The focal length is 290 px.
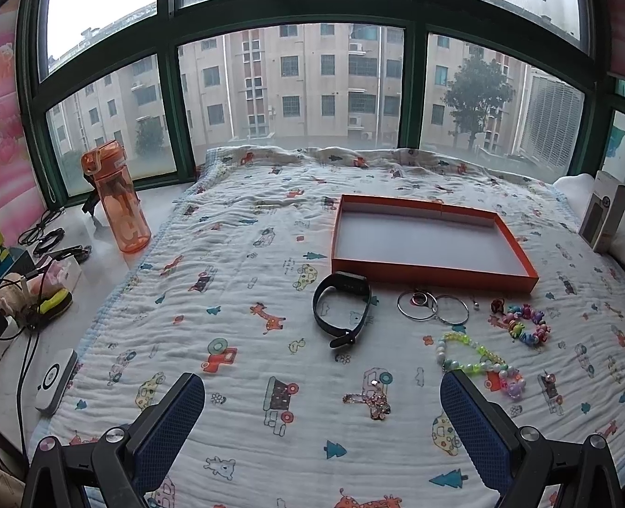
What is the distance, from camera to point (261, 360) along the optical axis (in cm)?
26.8

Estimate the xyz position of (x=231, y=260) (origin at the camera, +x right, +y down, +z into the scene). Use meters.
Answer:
(-0.118, 0.009, 0.407)

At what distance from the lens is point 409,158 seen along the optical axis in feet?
2.16

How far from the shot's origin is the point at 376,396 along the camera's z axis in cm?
22.9

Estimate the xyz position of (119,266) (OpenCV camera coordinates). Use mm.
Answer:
(-357, 11, 440)

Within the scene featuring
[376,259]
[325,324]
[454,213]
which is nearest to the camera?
[325,324]

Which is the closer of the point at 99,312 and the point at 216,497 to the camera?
the point at 216,497

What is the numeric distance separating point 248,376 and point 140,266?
11.61 inches

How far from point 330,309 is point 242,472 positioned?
20.1cm

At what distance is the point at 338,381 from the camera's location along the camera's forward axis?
0.25 metres

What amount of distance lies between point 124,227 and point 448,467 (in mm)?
587

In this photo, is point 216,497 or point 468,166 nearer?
point 216,497

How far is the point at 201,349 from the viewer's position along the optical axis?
0.28 metres

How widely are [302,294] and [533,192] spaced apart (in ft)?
2.36

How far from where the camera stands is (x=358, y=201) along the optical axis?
499 mm

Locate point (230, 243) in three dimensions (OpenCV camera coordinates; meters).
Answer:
(-0.131, -0.019, 0.443)

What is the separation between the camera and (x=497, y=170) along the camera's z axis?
66.8 centimetres

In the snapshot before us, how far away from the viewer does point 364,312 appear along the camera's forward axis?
0.29 metres

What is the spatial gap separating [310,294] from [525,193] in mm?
666

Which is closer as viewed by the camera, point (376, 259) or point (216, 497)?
point (216, 497)

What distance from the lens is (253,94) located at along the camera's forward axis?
642 mm

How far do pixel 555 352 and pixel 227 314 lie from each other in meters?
0.41

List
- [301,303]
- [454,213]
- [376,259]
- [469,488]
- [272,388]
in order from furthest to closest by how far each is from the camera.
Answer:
[454,213]
[376,259]
[301,303]
[272,388]
[469,488]
